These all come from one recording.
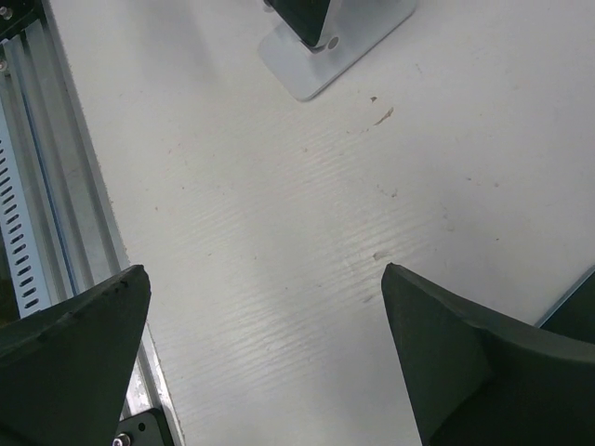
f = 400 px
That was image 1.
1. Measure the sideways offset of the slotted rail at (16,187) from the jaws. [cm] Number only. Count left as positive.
+25.2
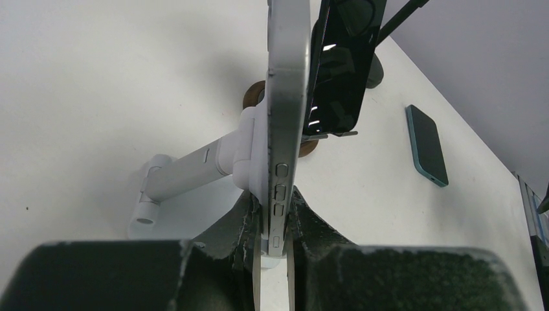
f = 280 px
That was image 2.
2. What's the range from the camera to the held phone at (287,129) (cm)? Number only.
6.5
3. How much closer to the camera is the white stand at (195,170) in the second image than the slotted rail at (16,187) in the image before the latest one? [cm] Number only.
25.2
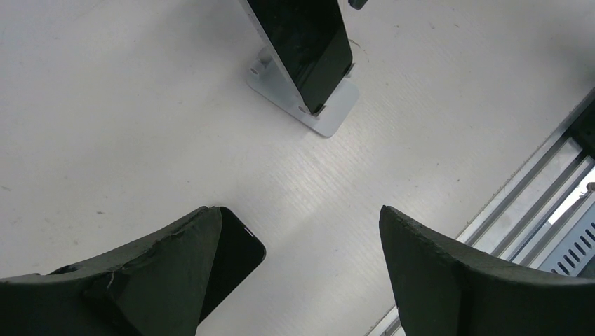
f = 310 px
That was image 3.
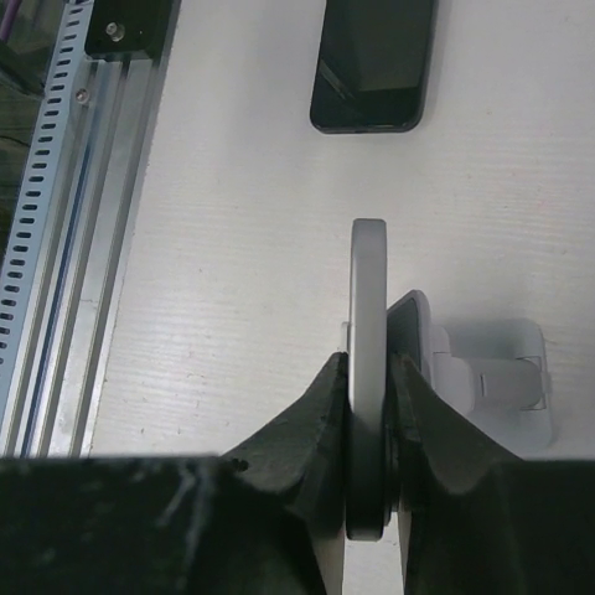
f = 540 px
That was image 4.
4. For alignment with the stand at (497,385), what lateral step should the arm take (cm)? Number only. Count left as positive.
-5.2
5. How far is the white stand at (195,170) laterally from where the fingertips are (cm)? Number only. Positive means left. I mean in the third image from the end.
+4.1
